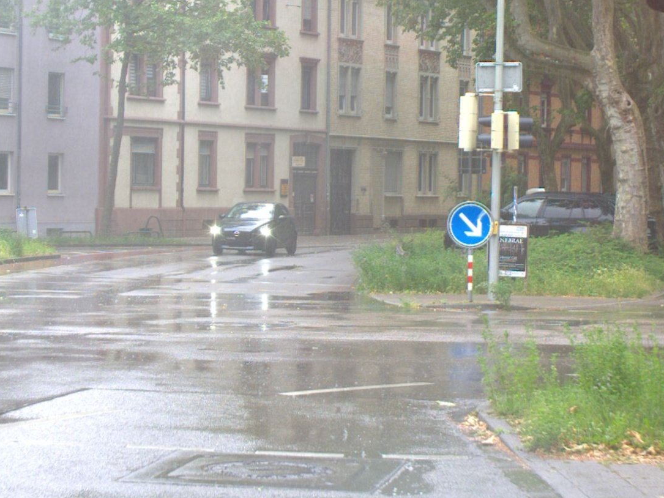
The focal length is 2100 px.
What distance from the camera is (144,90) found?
2760 inches

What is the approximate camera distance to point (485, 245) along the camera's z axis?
3050 centimetres

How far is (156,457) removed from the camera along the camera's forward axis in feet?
38.2

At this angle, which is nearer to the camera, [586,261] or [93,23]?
[586,261]

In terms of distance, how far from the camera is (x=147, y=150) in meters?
76.8

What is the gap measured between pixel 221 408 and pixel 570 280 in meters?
22.2

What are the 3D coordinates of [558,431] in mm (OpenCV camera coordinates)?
(1303, 1042, 12155)

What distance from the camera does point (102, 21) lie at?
2655 inches

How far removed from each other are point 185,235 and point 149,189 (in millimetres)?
5145

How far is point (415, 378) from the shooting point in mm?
30437

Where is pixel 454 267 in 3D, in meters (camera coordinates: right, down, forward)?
(2.05, 0.30, 35.32)

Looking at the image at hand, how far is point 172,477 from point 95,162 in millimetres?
64194

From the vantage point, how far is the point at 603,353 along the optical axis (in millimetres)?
13739

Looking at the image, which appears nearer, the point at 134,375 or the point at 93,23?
the point at 134,375

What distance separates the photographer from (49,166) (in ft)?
236

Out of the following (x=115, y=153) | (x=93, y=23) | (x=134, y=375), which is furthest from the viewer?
(x=115, y=153)

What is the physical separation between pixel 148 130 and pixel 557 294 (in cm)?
4389

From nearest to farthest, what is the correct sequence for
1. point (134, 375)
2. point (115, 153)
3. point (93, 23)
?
point (134, 375) → point (93, 23) → point (115, 153)

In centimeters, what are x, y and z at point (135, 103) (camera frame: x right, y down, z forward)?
(-715, -526, 7609)

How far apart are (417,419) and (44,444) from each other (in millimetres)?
18645

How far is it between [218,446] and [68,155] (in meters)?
61.4

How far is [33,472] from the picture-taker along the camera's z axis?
10790 millimetres

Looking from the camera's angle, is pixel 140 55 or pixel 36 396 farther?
pixel 140 55
